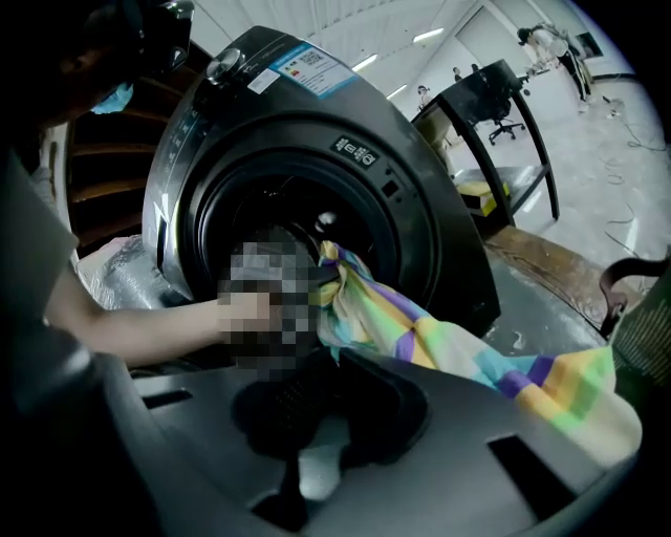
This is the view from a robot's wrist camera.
What's the distance from my viewpoint to the spot at [290, 143]?
[A] 168mm
[B] 332mm
Answer:
[A] 168mm
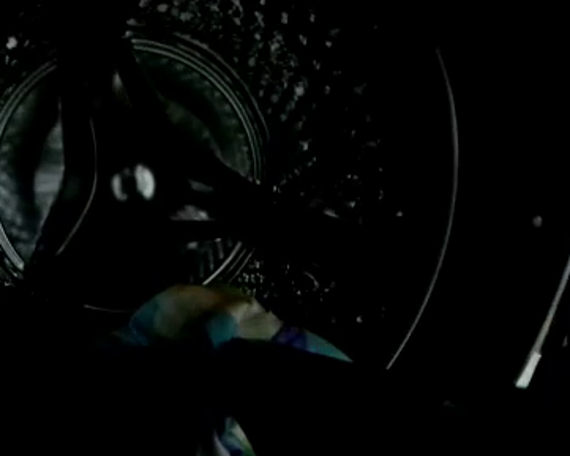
What's the distance from my viewpoint to the spot at [33, 186]?
[A] 227mm
[B] 329mm
Answer:
[A] 227mm
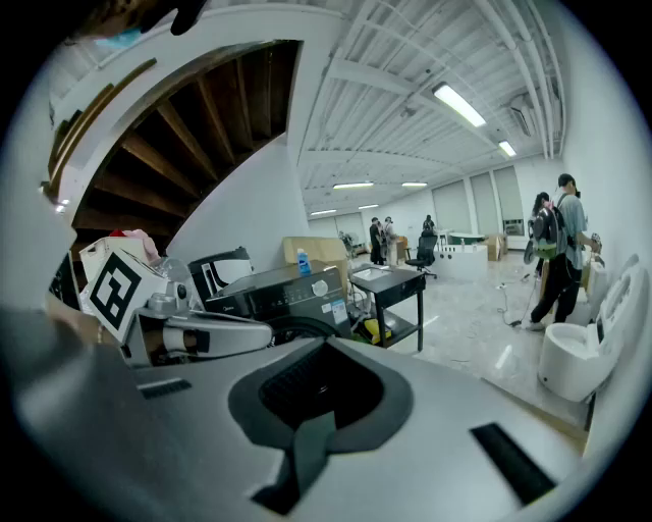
What's the distance from my viewpoint to the spot at [426, 238]?
[A] 6388mm
[B] 3112mm
Answer:
[B] 3112mm
